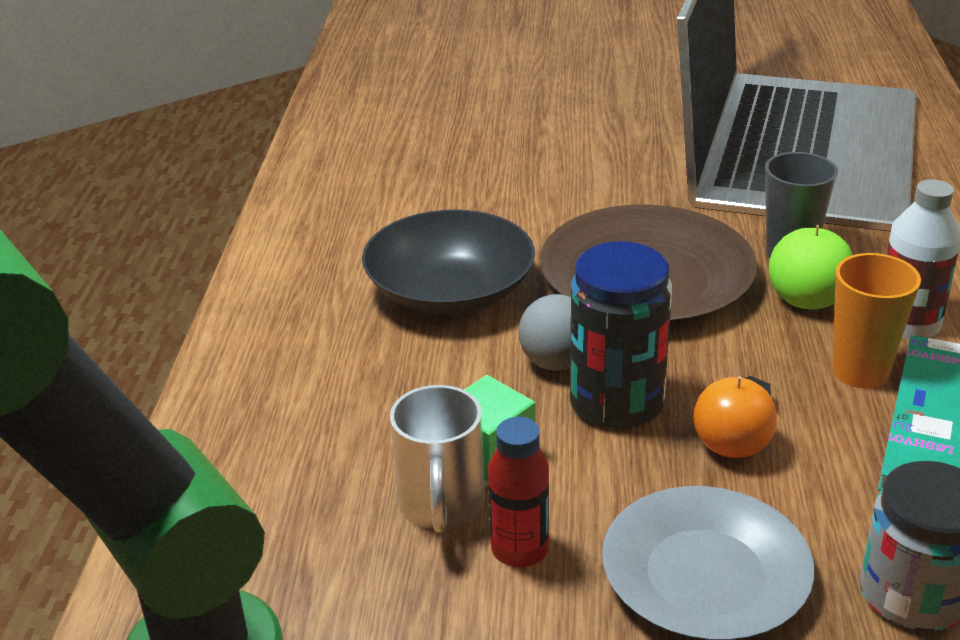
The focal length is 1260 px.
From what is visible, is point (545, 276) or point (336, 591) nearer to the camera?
point (336, 591)

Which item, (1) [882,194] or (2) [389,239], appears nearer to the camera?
(2) [389,239]

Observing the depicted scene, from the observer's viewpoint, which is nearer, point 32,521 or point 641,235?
point 641,235

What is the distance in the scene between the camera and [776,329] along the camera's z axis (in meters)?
1.152

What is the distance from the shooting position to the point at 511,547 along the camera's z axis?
91.0 cm

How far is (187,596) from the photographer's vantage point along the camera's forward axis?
739 millimetres

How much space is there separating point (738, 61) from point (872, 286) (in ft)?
2.096

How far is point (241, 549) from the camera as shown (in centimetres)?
74.8

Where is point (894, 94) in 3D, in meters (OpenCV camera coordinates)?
(0.499, -0.272, 1.516)

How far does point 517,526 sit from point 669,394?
24.2 centimetres

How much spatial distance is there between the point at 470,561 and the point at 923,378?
1.389ft

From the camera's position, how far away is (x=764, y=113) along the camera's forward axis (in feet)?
4.866

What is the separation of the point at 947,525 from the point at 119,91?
121.56 inches

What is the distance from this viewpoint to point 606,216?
1.285 metres

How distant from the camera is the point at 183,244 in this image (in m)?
2.958

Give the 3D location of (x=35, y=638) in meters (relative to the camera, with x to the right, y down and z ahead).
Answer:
(-0.703, 0.504, 1.992)

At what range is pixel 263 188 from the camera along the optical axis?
1.398 metres
